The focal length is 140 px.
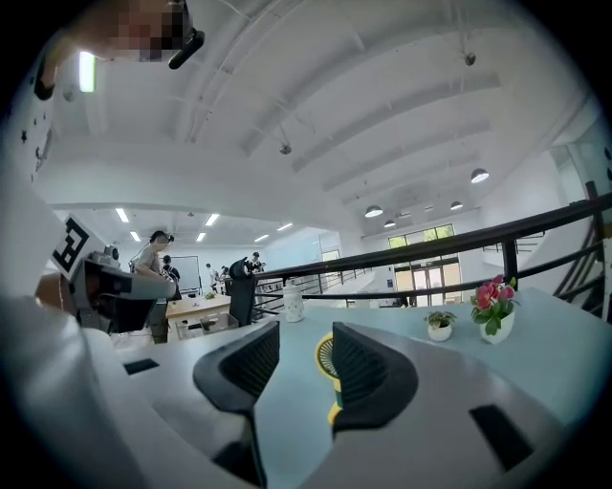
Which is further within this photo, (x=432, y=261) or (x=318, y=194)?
(x=432, y=261)

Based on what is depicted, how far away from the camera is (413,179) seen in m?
3.735

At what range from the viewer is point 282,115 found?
6.077ft

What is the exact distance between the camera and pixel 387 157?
127.84 inches

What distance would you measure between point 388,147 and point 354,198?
89.60 inches

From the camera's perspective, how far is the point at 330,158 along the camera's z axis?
10.827 ft

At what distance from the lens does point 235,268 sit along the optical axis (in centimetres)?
112.1

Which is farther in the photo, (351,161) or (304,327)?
(351,161)

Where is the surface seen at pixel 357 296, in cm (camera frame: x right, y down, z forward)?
(28.8, 27.4, 76.9)

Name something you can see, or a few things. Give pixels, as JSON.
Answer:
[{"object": "fan", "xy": [329, 368]}]

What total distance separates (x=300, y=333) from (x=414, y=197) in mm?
6285

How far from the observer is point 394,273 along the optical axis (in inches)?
243.04

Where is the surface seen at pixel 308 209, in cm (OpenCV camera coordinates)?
(6.3, -107.6, 394.6)

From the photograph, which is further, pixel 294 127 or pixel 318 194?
pixel 318 194

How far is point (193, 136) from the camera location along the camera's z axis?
1621mm

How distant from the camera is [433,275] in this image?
504.1 centimetres

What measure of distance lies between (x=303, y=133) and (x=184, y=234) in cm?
537.3

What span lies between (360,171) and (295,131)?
2275mm
